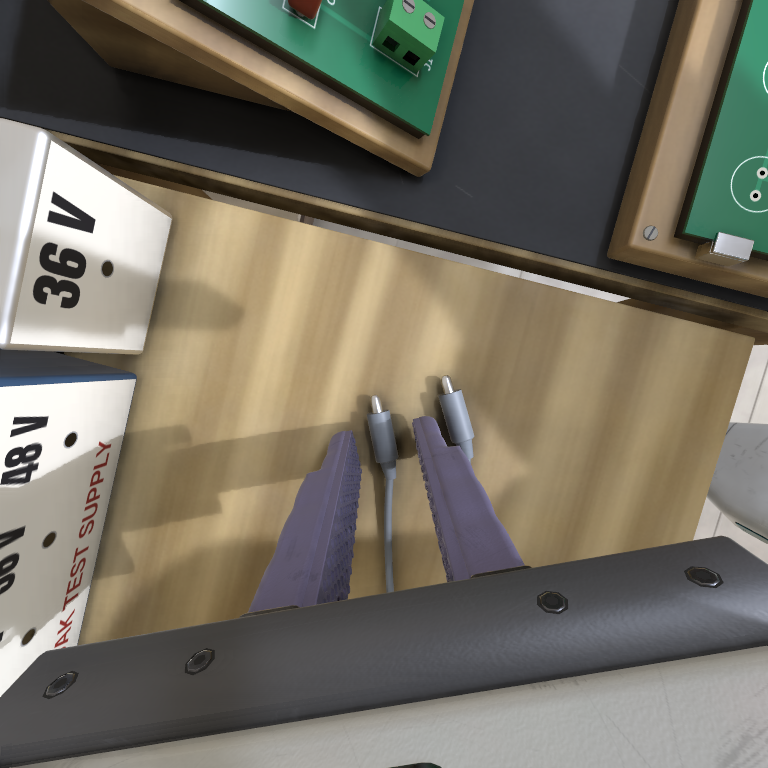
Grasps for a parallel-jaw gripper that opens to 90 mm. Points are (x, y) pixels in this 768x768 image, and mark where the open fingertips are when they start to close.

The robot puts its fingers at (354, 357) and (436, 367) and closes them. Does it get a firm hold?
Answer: No

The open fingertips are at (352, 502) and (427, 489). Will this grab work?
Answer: Yes

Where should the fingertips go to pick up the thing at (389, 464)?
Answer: [[363, 497], [416, 492]]

